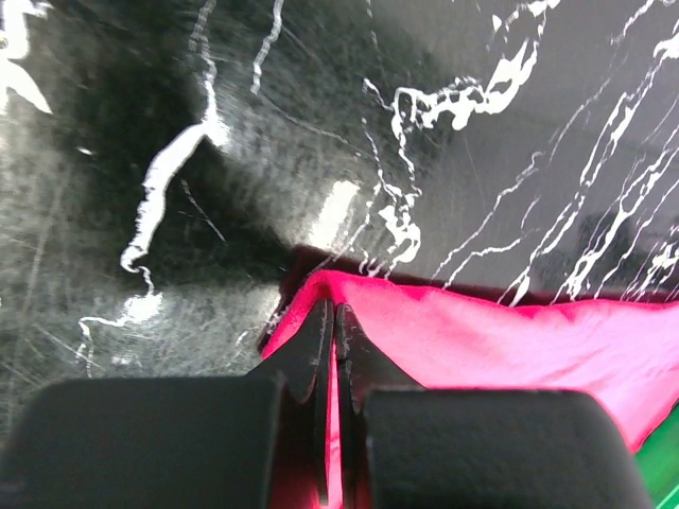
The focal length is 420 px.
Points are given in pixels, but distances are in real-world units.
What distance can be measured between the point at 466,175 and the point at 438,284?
54 millimetres

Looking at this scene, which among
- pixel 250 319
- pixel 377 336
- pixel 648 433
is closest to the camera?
pixel 250 319

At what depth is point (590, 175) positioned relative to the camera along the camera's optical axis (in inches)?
8.35

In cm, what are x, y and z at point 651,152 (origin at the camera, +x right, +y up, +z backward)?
(17.5, 6.0, -23.0)

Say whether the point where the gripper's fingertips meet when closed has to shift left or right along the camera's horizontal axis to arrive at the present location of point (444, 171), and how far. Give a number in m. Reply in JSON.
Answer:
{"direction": "right", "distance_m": 0.042}

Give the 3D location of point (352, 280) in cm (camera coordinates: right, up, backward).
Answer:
(0.5, -0.9, -16.5)

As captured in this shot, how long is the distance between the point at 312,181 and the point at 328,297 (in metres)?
0.04

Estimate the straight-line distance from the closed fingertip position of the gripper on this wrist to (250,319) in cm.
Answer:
3.2

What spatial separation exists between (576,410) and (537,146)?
6.91 inches

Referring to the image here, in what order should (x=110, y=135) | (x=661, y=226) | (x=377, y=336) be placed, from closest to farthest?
1. (x=110, y=135)
2. (x=377, y=336)
3. (x=661, y=226)

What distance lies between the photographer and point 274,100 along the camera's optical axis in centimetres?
11.9

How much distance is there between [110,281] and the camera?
122 millimetres

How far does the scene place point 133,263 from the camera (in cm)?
12.2

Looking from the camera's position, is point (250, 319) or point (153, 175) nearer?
point (153, 175)

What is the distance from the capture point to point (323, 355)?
0.09 metres

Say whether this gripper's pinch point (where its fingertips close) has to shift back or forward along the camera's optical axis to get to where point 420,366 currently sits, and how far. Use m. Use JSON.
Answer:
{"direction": "forward", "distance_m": 0.063}

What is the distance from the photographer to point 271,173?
0.13 meters

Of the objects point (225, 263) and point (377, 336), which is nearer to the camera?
point (225, 263)

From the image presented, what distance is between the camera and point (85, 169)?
0.343ft

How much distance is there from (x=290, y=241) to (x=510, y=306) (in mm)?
153

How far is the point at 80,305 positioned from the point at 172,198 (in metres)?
0.04

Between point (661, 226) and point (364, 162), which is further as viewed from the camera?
point (661, 226)

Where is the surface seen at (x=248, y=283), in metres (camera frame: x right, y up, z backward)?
(-0.032, -0.009, -0.145)

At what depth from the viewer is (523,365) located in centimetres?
27.2

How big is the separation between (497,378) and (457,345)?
0.06 meters

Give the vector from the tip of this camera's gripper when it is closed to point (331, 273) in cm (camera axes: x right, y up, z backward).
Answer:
(-0.2, 1.4, -1.0)

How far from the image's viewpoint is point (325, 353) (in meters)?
0.10
